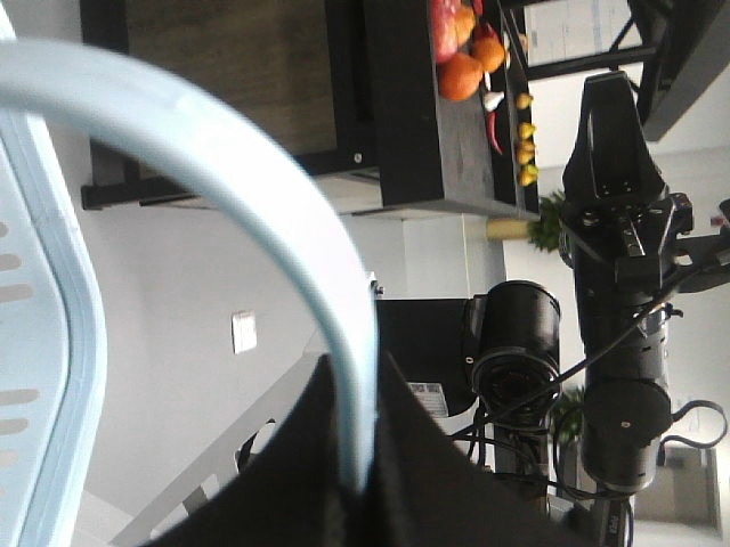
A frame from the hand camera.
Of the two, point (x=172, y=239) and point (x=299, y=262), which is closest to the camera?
Point (x=299, y=262)
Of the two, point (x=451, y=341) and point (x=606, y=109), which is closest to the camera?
Point (x=606, y=109)
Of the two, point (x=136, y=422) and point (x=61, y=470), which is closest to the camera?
Point (x=61, y=470)
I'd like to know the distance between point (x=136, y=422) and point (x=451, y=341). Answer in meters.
1.027m
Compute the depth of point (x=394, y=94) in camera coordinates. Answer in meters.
0.898m
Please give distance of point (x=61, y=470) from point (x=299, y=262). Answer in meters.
0.230m
